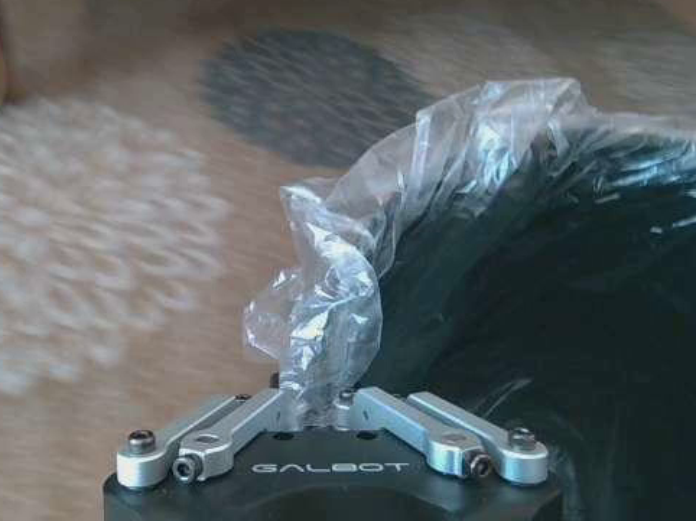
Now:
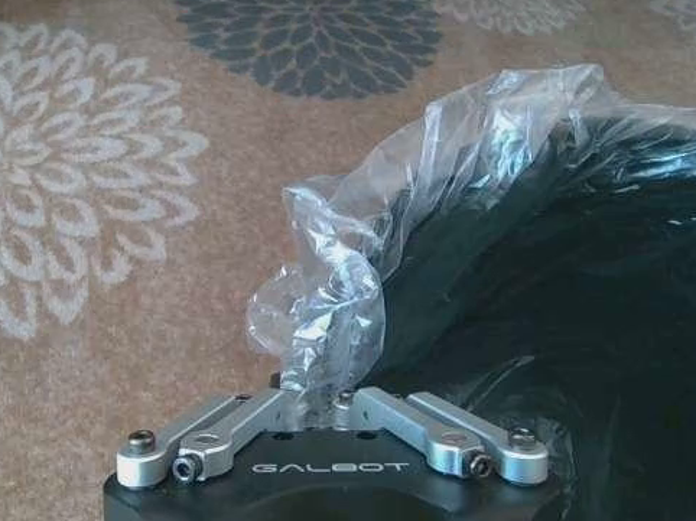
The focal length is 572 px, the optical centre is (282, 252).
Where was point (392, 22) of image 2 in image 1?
[391, 102]
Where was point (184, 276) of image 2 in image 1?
[210, 326]
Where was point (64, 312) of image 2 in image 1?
[103, 357]
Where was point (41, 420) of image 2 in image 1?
[83, 455]
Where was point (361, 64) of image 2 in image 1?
[366, 138]
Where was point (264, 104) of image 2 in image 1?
[281, 174]
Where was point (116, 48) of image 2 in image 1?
[146, 123]
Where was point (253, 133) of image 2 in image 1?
[270, 199]
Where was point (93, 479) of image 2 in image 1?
hidden
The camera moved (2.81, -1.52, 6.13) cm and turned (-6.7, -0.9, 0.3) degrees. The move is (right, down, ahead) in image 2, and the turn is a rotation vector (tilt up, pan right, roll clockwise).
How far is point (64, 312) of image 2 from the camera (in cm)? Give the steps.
Match in image 1: (103, 357)
Lens distortion: small
Corrected for the turn = (103, 357) rotated by (6.7, 0.9, -0.3) degrees = (116, 290)
Parallax in x = 116 - 64 = 52 px
Pixels from centre = 116 - 282 = -166 px
Depth = (focal length × move right - pixels from centre × move ahead) / parallax = (572 × 2.81 - (-166) × 6.13) / 52 = (1607.32 - (-1017.58)) / 52 = 2624.9 / 52 = 50.5 cm
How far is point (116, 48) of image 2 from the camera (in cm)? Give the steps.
Match in image 1: (146, 123)
Lens distortion: small
Corrected for the turn = (146, 123) rotated by (6.7, 0.9, -0.3) degrees = (150, 52)
Parallax in x = 150 - 116 = 34 px
Pixels from centre = 150 - 282 = -132 px
Depth = (focal length × move right - pixels from centre × move ahead) / parallax = (572 × 2.81 - (-132) × 6.13) / 34 = (1607.32 - (-809.16)) / 34 = 2416.48 / 34 = 71.1 cm
